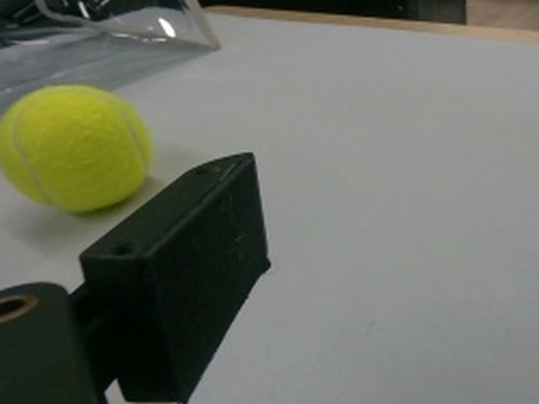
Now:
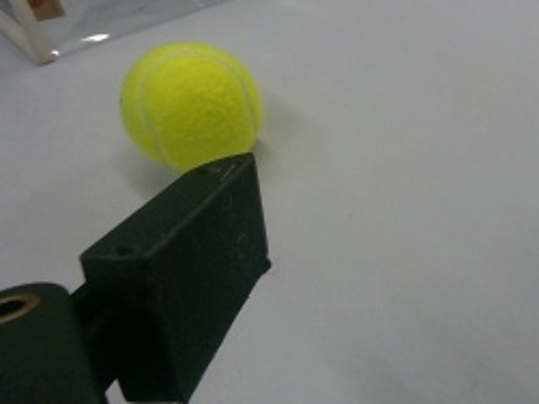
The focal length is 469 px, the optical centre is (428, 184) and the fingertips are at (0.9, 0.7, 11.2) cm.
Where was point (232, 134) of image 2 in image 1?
[116, 159]
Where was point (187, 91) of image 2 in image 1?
[62, 120]
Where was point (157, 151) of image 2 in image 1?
[36, 185]
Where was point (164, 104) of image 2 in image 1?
[37, 134]
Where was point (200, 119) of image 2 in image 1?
[78, 145]
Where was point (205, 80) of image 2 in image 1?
[81, 109]
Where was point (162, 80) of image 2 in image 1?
[34, 114]
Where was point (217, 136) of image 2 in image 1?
[99, 161]
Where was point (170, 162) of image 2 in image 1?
[52, 195]
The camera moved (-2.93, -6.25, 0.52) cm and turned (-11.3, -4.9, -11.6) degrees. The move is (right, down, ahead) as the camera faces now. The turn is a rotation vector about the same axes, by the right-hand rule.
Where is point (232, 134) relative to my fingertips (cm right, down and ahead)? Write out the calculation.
Same point in image 1: (116, 159)
Lens distortion: small
With the camera's turn undone = (116, 159) rotated by (11.3, 4.9, 11.6) degrees = (179, 10)
Disparity in y = 10 - 134 = -124 px
Pixels from centre = 10 - 184 = -174 px
Depth = (focal length * move down - pixels from centre * move ahead) / disparity = (469 * (-6.25) - (-174) * 0.52) / (-124) = (-2931.25 - (-90.48)) / (-124) = -2840.77 / (-124) = 22.9 cm
Right of the camera = (x - centre x) * depth / focal length = (232 - 428) * 22.9 / 469 = -9.6 cm
Down from the camera = (y - centre y) * depth / focal length = (134 - 184) * 22.9 / 469 = -2.4 cm
Offset = (right, down, depth) - fingertips = (-9.6, -2.4, 22.9) - (0.9, 0.7, 11.2) = (-10.5, -3.1, 11.7) cm
Would closing now pinch that exact spot? no
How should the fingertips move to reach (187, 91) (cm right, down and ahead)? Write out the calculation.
Same point in image 1: (62, 120)
Lens distortion: small
With the camera's turn undone = (62, 120) rotated by (11.3, 4.9, 11.6) degrees = (132, -41)
Disparity in y = -41 - 91 = -132 px
Pixels from centre = -41 - 184 = -225 px
Depth = (focal length * move down - pixels from centre * move ahead) / disparity = (469 * (-6.25) - (-225) * 0.52) / (-132) = (-2931.25 - (-117)) / (-132) = -2814.25 / (-132) = 21.3 cm
Right of the camera = (x - centre x) * depth / focal length = (187 - 428) * 21.3 / 469 = -10.9 cm
Down from the camera = (y - centre y) * depth / focal length = (91 - 184) * 21.3 / 469 = -4.2 cm
Offset = (right, down, depth) - fingertips = (-10.9, -4.2, 21.3) - (0.9, 0.7, 11.2) = (-11.8, -4.9, 10.1) cm
Would closing now pinch that exact spot? no
